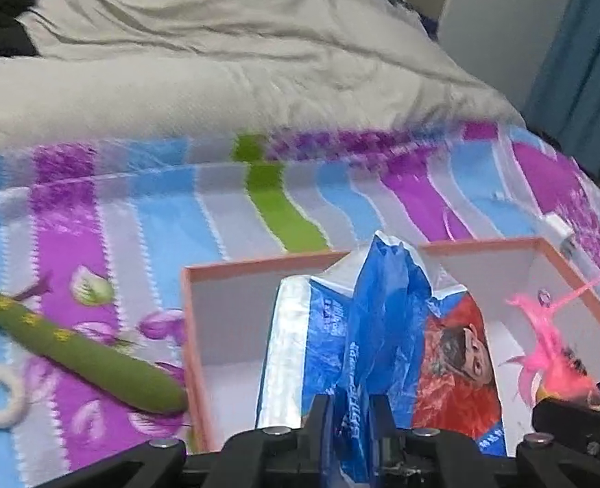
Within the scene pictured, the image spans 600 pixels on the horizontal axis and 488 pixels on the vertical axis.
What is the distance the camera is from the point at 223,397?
0.41 meters

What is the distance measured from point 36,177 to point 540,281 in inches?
22.22

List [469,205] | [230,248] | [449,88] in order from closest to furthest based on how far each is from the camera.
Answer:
[230,248], [469,205], [449,88]

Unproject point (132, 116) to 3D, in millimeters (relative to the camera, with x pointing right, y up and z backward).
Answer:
(-209, 159, -602)

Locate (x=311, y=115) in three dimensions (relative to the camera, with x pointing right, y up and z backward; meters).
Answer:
(0.014, 0.181, -0.710)

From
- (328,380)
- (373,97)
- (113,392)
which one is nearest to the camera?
(328,380)

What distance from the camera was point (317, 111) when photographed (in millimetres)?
722

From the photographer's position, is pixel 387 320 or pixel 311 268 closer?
pixel 387 320

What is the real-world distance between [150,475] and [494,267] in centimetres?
43.3

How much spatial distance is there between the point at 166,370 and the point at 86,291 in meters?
0.12

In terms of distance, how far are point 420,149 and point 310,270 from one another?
394mm

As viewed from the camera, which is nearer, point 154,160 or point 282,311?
point 282,311

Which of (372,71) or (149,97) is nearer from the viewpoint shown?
(149,97)

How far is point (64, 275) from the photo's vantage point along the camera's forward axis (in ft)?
1.55

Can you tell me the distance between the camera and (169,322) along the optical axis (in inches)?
18.01

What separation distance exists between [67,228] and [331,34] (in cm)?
62.4

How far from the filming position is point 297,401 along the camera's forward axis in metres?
0.15

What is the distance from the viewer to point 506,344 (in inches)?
19.36

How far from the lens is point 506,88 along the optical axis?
2155 mm

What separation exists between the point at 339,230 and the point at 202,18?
551mm

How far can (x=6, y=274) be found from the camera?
469 mm

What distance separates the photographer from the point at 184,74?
66.0cm

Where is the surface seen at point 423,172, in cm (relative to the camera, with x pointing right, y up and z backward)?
(17.4, 10.4, -71.7)
